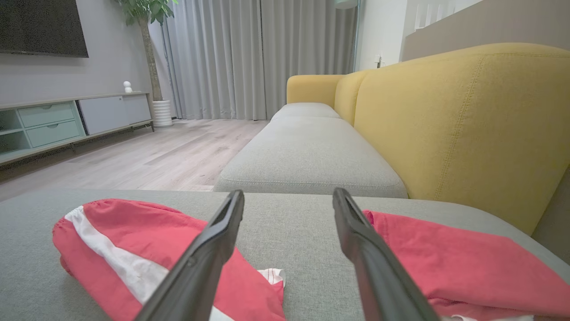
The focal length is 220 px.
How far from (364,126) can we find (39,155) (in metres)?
2.722

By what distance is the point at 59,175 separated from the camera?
1.490 metres

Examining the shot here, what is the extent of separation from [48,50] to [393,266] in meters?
2.905

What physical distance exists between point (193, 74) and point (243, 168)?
357.5 centimetres

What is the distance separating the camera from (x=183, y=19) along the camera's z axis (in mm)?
3212

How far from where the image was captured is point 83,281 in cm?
19.5

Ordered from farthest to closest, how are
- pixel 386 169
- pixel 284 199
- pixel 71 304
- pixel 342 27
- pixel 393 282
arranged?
pixel 342 27
pixel 386 169
pixel 284 199
pixel 71 304
pixel 393 282

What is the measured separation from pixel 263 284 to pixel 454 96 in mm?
556

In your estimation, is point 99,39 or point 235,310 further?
point 99,39

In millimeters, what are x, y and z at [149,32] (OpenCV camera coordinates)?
(-1932, -2068, 3029)

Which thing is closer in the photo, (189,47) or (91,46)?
(91,46)

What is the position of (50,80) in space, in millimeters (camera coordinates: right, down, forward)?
(-2121, -881, 1862)

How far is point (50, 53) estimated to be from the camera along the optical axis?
5.825 ft

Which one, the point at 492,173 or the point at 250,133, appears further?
the point at 250,133

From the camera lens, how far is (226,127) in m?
3.059

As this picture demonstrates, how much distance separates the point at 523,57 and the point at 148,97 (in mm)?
3205

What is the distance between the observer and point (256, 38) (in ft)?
10.563

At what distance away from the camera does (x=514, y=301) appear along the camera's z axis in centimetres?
18.6

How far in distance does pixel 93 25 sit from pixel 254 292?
3356 millimetres

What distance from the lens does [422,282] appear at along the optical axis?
0.199 meters

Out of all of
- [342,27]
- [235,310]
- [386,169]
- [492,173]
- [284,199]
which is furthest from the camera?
[342,27]

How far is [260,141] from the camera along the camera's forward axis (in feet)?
2.875

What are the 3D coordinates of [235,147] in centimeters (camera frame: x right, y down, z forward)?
(-48.0, -29.3, 210.3)
